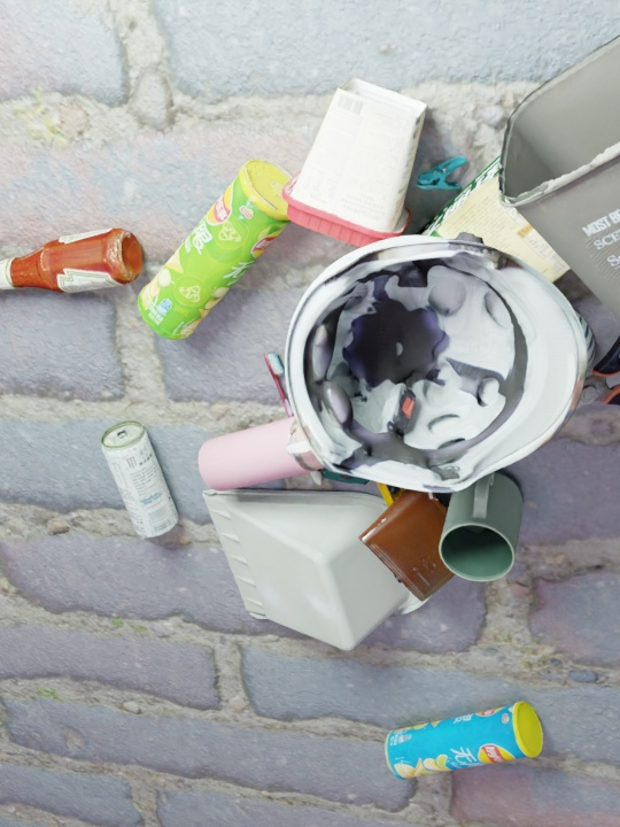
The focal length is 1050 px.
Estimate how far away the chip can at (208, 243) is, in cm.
108.3
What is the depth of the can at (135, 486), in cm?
131.7
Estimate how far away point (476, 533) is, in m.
1.120
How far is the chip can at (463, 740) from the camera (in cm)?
143.4
